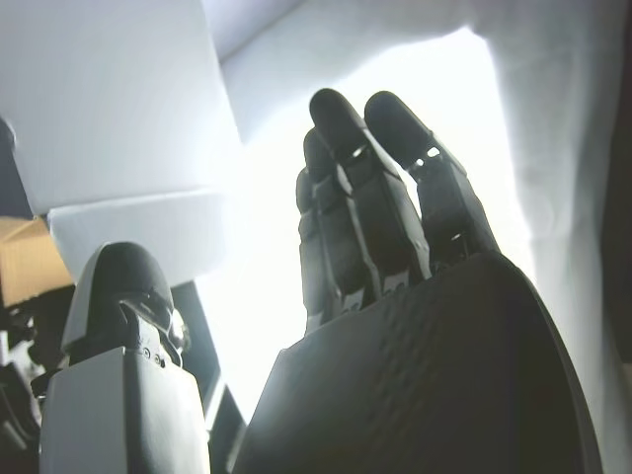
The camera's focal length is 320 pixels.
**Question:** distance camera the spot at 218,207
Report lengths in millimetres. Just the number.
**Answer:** 241

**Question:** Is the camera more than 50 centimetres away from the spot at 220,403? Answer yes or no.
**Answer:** Yes.

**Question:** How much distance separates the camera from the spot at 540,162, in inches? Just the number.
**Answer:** 8.8

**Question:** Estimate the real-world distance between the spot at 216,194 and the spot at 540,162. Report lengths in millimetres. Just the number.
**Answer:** 231

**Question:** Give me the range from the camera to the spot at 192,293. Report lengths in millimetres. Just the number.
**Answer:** 617

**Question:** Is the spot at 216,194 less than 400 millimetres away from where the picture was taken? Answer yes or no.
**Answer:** Yes.

